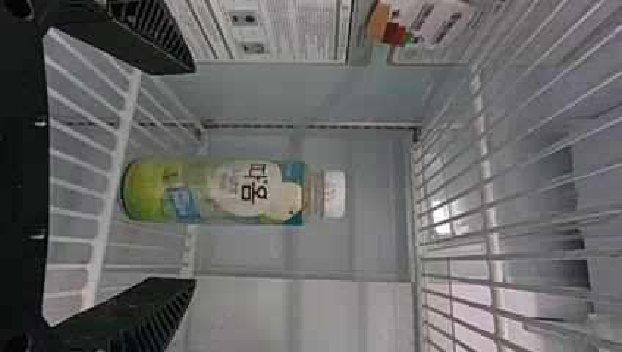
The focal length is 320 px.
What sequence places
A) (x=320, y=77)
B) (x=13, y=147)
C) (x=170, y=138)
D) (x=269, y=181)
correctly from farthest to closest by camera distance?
(x=170, y=138), (x=320, y=77), (x=269, y=181), (x=13, y=147)

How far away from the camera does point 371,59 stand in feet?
0.916

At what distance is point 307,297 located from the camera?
0.377 metres

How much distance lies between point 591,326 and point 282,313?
1.057 feet

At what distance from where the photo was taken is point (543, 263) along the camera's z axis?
385mm

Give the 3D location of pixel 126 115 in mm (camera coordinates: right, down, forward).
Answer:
(-153, -48, 256)

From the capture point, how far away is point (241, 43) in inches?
10.41

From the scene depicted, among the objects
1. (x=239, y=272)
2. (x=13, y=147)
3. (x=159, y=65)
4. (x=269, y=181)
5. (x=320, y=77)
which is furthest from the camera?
(x=239, y=272)

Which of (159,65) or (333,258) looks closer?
(159,65)

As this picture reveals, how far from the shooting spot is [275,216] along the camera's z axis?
0.815 feet

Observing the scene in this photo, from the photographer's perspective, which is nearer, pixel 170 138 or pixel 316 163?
pixel 170 138

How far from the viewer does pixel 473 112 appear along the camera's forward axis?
248mm

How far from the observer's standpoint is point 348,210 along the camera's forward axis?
0.424 metres

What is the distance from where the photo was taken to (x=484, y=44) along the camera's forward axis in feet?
0.773

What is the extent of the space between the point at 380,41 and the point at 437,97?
0.114 metres

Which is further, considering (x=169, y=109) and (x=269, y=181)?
(x=169, y=109)

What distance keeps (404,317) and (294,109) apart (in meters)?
0.273

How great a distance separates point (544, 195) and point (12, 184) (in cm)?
49.0

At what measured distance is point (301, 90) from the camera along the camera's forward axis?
0.332m

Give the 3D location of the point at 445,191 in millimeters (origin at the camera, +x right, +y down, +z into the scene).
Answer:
(136, 18, 336)

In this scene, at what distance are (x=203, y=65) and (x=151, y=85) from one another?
5.3cm

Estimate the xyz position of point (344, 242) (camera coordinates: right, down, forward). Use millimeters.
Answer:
(36, 88, 413)

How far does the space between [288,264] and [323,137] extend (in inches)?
6.96
